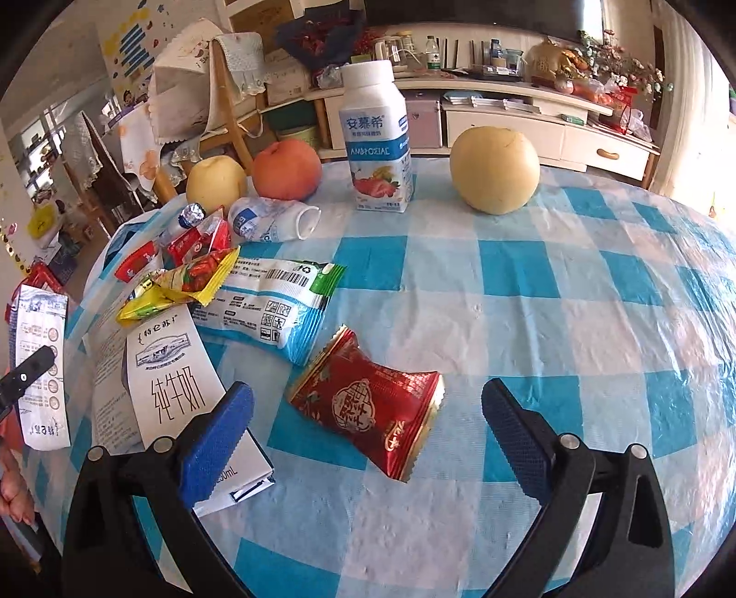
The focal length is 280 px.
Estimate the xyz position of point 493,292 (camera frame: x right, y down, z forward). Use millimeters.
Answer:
(81, -8, 174)

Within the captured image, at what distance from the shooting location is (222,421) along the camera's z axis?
0.080 meters

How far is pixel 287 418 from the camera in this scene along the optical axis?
143mm

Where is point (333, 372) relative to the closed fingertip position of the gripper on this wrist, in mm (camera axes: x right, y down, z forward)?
(-19, -3, 8)

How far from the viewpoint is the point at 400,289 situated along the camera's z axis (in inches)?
7.41

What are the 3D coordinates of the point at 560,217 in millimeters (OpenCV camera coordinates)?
(178, -82, 213)

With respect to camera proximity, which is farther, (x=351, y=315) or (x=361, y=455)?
(x=351, y=315)

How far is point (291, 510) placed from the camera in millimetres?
109

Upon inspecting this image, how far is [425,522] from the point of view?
0.323 feet

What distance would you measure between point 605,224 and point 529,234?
101mm

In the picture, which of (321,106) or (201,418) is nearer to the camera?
(201,418)

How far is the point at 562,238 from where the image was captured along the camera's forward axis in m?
0.195

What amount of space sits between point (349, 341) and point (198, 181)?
0.875 feet

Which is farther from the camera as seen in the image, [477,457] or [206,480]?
[477,457]

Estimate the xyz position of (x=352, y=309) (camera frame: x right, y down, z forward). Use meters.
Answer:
(-0.012, 0.003, 0.184)

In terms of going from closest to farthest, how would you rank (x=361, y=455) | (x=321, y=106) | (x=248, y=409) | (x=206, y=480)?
(x=206, y=480) < (x=248, y=409) < (x=361, y=455) < (x=321, y=106)

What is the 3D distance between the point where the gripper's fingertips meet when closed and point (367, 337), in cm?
4.3

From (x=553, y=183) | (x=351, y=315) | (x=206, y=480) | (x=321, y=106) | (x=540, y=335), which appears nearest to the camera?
(x=206, y=480)

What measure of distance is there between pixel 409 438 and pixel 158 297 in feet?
0.571

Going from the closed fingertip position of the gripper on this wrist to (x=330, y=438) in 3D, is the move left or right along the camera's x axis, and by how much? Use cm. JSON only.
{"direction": "left", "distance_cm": 2.2}

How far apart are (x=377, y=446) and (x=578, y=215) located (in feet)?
0.883

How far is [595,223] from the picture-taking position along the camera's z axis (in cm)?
20.2

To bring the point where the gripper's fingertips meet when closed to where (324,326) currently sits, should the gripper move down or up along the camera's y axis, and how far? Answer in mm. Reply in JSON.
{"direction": "up", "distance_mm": 23}

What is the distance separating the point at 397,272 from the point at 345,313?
0.048 metres

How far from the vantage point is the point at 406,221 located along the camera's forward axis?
236 mm

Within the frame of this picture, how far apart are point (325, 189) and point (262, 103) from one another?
145.0cm

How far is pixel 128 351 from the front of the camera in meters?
0.125
